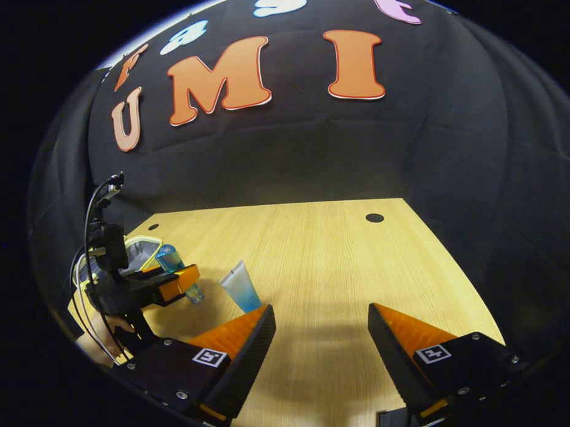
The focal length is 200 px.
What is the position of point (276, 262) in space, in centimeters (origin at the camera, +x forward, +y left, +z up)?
(40.6, 1.9, -11.7)

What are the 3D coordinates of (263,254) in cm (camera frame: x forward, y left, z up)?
(44.3, 5.0, -10.4)

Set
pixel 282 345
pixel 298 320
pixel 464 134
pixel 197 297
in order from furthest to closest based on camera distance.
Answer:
1. pixel 464 134
2. pixel 197 297
3. pixel 298 320
4. pixel 282 345

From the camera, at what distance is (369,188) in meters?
0.600

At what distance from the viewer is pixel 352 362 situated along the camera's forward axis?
175mm

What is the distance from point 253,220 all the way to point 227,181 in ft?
0.618

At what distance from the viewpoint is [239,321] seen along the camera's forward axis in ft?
0.391

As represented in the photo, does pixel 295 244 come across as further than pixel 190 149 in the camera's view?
No

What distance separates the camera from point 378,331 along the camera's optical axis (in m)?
0.104

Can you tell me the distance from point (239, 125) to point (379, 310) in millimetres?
601

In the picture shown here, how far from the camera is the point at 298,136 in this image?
0.535 meters

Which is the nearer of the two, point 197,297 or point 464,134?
point 197,297

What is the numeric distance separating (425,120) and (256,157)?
1.769ft

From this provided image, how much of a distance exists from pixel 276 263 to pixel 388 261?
23.0 cm

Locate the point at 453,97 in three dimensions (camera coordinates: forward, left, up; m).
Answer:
(0.337, -0.490, 0.431)

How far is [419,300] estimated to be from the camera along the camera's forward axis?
237 mm

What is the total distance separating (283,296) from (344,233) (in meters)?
0.237

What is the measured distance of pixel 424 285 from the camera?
262mm

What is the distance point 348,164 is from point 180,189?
0.626m

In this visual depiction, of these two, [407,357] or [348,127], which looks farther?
[348,127]

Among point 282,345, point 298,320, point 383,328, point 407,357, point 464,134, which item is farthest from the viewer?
point 464,134

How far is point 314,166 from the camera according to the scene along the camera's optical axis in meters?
0.584

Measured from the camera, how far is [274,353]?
21.2 centimetres
